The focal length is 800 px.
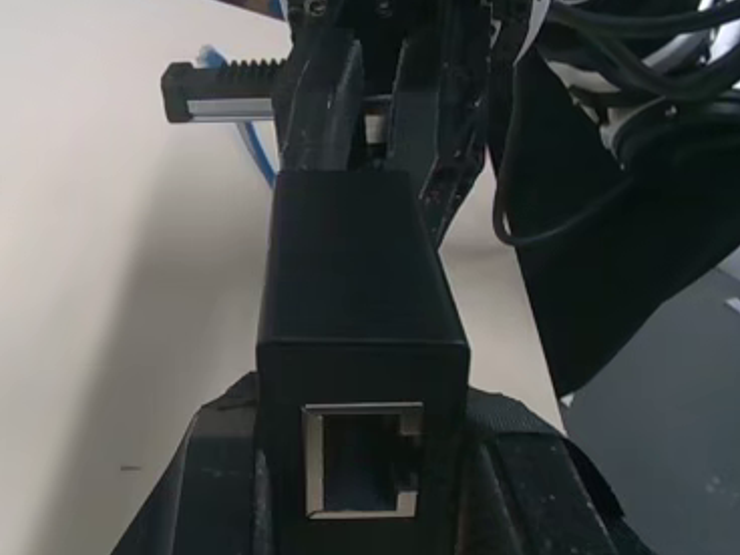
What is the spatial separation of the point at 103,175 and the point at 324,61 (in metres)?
0.22

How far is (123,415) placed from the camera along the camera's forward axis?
0.25m

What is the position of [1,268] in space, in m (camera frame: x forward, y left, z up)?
(0.285, 0.138, 0.004)

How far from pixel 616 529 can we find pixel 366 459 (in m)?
0.02

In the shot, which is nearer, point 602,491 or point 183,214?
point 602,491

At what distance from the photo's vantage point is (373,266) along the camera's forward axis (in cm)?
8.8

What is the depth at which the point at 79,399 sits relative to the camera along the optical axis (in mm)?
248

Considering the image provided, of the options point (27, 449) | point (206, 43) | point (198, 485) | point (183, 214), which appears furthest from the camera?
point (206, 43)

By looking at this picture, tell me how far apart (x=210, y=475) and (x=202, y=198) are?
31.0cm

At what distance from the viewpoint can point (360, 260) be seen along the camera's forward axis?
89 mm

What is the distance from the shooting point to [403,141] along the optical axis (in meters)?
0.14

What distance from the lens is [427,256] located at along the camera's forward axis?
9.1 centimetres

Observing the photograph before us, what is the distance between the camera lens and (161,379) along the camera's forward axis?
26.9 cm

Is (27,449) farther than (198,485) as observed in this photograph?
Yes

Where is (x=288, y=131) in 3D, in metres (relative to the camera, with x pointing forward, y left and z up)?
(0.149, 0.015, 0.027)

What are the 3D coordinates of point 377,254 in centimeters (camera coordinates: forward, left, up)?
(9.0, -0.1, 0.3)

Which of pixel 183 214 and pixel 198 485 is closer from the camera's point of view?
pixel 198 485

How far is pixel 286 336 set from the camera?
0.244 feet

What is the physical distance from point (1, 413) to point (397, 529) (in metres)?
0.19

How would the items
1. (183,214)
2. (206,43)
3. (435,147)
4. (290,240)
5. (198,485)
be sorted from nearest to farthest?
(198,485) → (290,240) → (435,147) → (183,214) → (206,43)

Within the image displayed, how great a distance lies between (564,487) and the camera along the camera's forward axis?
0.231 ft
